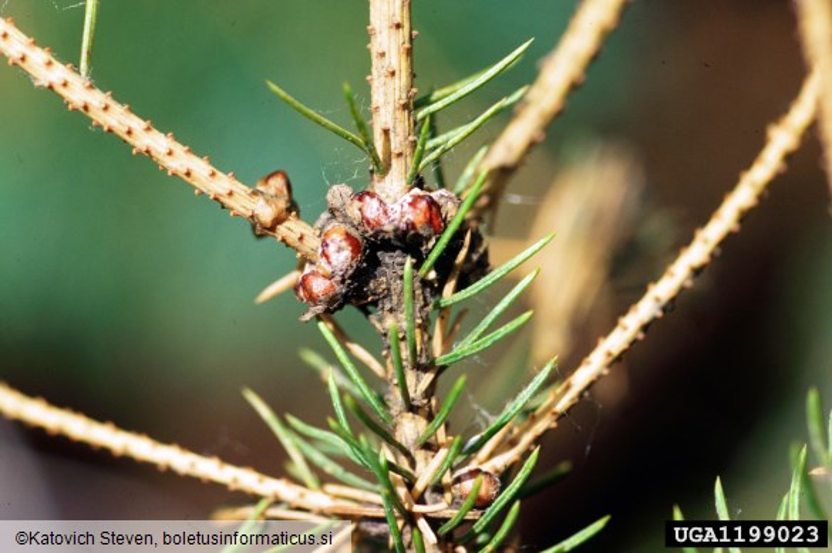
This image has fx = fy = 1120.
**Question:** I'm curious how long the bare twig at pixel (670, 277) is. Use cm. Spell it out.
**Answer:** Four centimetres

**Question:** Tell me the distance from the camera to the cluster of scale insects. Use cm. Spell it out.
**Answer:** Nine centimetres

